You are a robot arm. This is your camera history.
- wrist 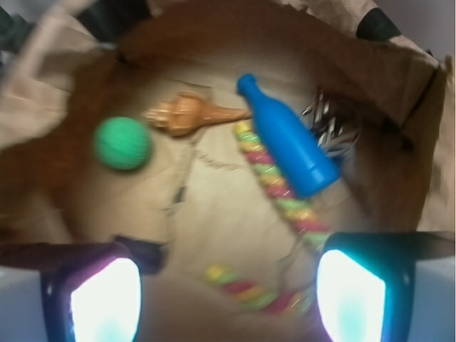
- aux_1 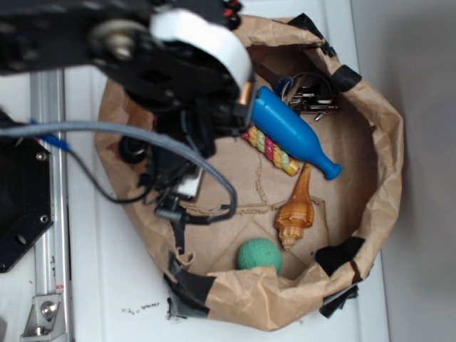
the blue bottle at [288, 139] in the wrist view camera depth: 0.177 meters
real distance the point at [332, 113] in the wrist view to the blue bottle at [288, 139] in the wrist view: 0.055 meters
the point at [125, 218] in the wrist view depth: 0.194 meters
